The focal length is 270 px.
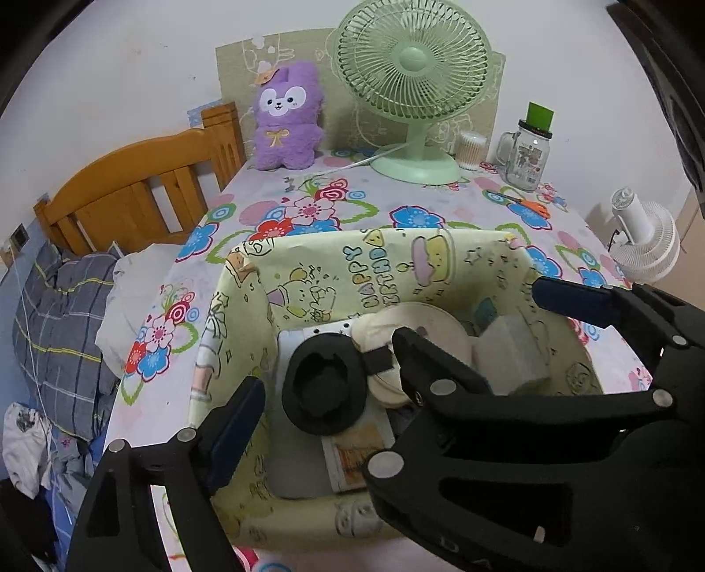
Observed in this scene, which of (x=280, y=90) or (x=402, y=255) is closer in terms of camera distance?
(x=402, y=255)

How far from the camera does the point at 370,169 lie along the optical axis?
1.457ft

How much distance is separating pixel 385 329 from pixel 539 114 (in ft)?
1.645

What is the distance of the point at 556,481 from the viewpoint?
3.2 cm

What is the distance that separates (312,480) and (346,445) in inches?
1.49

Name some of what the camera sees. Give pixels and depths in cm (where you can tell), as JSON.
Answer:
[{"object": "yellow box", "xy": [441, 264], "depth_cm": 17.9}, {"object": "purple plush", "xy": [287, 119], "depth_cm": 37.9}, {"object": "printed card", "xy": [357, 458]}, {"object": "white block", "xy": [511, 357], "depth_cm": 13.6}, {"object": "green fan", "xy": [414, 93], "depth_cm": 26.9}, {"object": "glass jar", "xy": [527, 154]}]

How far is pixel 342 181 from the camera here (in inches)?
16.21

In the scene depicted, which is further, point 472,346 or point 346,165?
point 346,165

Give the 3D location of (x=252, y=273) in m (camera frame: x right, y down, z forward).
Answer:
(-0.065, -0.022, 0.162)

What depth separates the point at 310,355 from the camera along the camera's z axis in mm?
169

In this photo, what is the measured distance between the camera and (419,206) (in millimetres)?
362

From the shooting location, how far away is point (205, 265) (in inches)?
11.34

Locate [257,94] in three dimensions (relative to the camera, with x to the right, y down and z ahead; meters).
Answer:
(-0.186, -0.408, 0.374)

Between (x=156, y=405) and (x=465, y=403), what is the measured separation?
0.244 m

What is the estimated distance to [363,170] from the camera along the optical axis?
0.444 metres

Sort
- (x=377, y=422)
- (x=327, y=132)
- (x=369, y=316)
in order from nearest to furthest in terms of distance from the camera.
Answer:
(x=377, y=422) → (x=369, y=316) → (x=327, y=132)

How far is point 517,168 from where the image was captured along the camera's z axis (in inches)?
16.11

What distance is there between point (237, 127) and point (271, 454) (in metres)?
0.590
